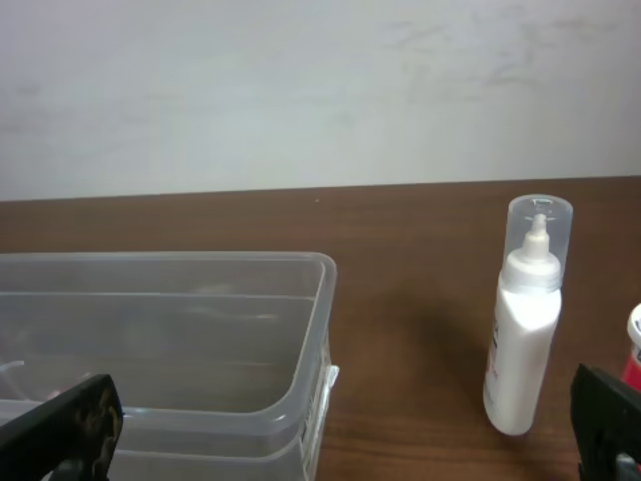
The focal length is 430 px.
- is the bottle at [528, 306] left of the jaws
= No.
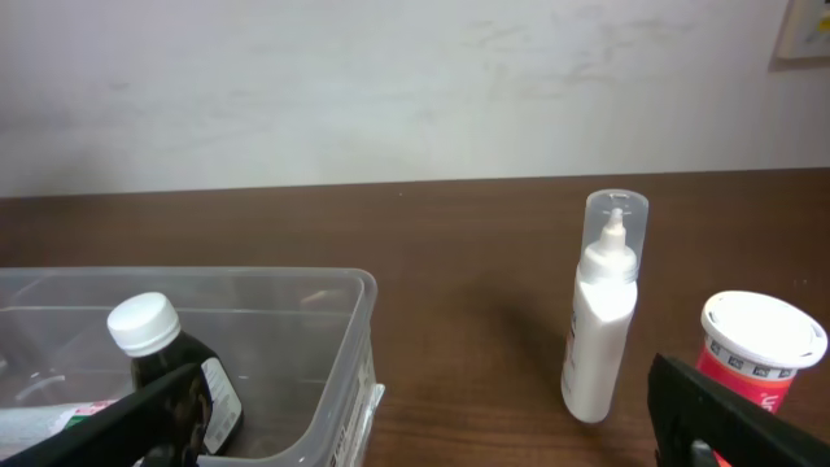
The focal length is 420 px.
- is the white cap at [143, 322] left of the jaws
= Yes.
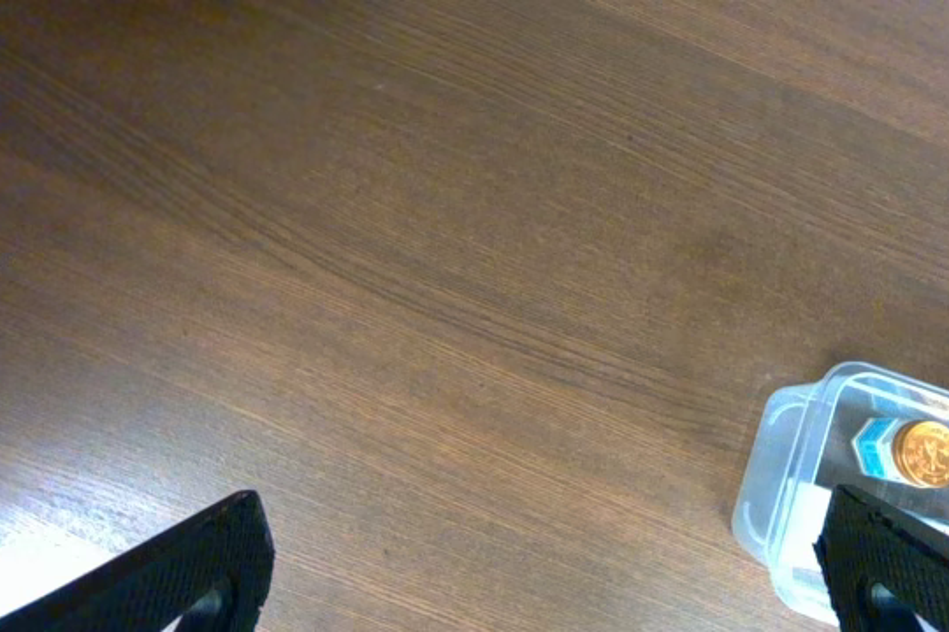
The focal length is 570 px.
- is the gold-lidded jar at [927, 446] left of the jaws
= No.
